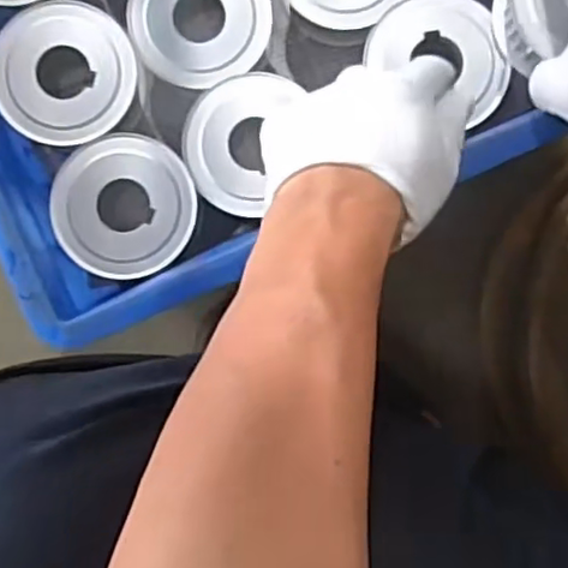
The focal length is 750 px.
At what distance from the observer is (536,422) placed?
0.669m

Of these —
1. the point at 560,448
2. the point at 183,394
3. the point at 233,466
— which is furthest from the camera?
the point at 560,448

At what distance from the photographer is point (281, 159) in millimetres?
379

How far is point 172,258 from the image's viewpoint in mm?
445

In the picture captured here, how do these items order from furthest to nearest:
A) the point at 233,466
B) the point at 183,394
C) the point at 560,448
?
the point at 560,448, the point at 183,394, the point at 233,466

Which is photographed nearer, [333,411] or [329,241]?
[333,411]

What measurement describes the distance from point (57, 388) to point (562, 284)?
1.700ft

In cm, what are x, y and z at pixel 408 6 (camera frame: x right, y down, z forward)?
(7.4, -16.5, 43.6)

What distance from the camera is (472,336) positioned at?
68.0 cm

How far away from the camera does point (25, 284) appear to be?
40.8 cm

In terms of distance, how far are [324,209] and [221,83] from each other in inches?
6.69

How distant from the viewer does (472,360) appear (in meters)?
0.679

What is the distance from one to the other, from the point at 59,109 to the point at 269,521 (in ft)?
0.984

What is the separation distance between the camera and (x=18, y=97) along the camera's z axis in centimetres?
43.3

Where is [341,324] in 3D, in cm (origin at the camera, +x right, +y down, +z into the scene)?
(2.1, 1.5, 28.0)

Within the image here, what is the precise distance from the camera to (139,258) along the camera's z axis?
1.455 feet

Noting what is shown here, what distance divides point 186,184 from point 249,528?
26.0cm

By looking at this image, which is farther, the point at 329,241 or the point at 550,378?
the point at 550,378

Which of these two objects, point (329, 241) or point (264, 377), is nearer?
point (264, 377)

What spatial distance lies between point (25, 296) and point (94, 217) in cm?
6.4

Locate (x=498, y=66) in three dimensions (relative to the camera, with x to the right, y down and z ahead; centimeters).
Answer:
(12.7, -12.8, 43.4)

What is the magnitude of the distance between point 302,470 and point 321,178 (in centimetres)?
13.2

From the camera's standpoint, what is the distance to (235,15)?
441 millimetres
